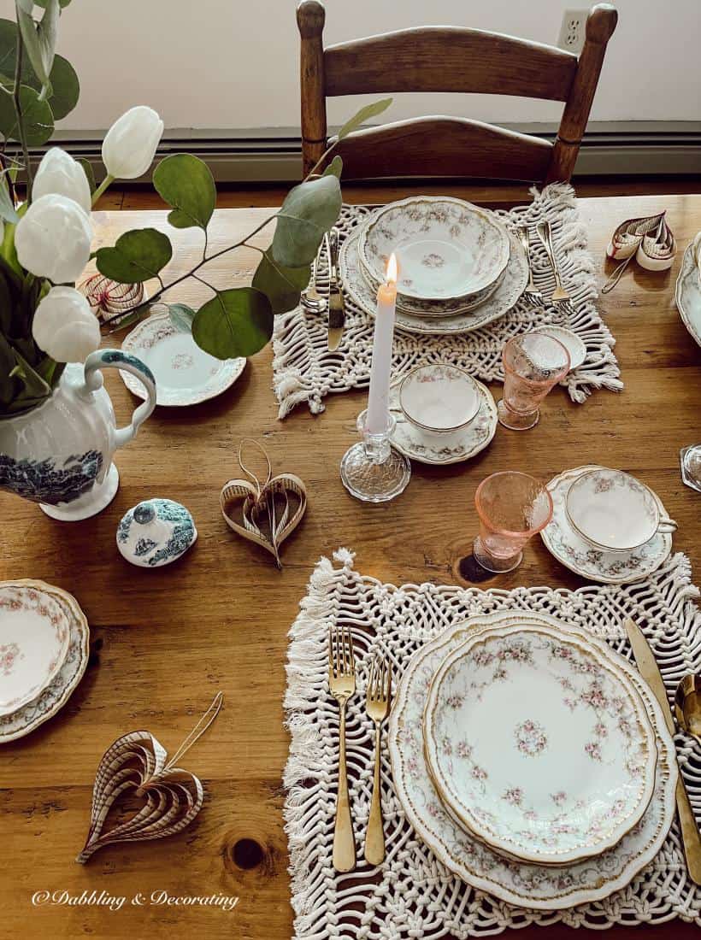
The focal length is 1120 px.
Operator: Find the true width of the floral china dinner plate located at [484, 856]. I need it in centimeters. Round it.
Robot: 25 centimeters.
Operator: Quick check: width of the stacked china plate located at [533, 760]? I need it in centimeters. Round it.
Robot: 23 centimeters.
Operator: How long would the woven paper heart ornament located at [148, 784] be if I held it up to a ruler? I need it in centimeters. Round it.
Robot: 19 centimeters.
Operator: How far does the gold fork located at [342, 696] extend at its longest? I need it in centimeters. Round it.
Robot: 22 centimeters.
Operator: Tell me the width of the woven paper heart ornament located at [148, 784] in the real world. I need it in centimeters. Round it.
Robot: 9 centimeters.
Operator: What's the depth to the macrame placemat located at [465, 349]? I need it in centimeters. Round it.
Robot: 126 centimeters.
